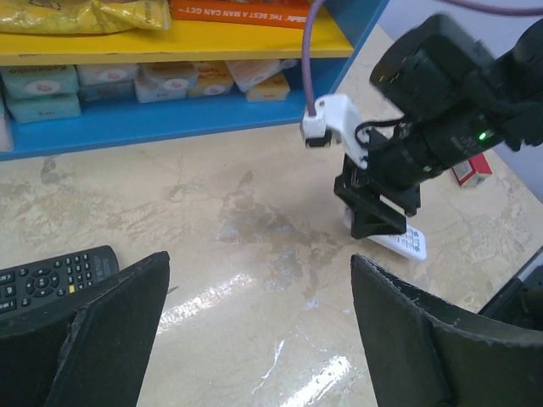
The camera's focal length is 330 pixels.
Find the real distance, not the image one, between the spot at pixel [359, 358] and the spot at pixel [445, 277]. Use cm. Just about 19.7 centimetres.
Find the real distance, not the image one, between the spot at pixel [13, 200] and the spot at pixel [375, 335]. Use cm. Just about 40.7 centimetres.
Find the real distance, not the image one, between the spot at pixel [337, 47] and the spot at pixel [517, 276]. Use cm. Just about 46.5 centimetres.
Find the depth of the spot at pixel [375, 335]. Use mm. The spot at pixel [375, 335] sits about 112 millimetres away.
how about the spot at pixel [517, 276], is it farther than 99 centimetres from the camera No
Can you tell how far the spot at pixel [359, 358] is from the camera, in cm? About 39.2 centimetres from the camera.
